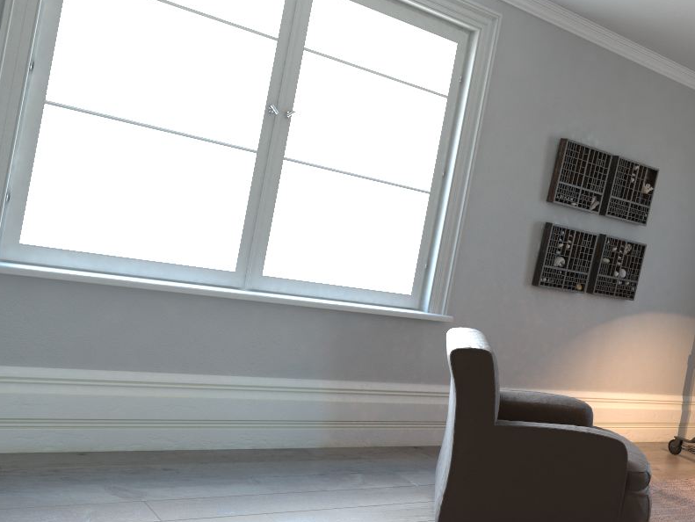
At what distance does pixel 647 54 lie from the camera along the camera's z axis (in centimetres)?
523

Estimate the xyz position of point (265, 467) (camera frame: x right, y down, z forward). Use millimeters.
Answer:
(-382, 965, 3695)

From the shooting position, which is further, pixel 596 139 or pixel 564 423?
pixel 596 139

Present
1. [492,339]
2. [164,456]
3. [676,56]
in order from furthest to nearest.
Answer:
1. [676,56]
2. [492,339]
3. [164,456]

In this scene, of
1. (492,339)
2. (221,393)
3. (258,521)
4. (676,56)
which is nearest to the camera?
(258,521)

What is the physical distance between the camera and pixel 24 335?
3.30m

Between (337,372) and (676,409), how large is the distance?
3229 millimetres

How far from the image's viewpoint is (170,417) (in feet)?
12.0

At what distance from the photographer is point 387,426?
441cm

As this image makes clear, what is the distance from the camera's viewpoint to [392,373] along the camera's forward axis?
14.5 ft

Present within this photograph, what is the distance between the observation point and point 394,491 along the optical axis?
3669 mm

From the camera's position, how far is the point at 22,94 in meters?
3.15

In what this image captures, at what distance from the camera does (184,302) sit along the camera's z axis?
367cm

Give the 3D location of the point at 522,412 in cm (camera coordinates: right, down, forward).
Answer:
(84, 73, 373)

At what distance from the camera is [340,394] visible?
13.8 ft

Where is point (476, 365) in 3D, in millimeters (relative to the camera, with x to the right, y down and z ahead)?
(520, 418, 3133)

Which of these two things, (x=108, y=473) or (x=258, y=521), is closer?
(x=258, y=521)

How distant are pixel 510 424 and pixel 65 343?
191cm

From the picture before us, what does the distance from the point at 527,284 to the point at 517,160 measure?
2.63 ft

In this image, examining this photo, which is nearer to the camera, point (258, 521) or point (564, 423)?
point (258, 521)

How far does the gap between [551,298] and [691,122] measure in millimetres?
1873

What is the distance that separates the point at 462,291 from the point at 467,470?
5.44 ft

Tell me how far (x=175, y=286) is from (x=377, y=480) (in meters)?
1.34
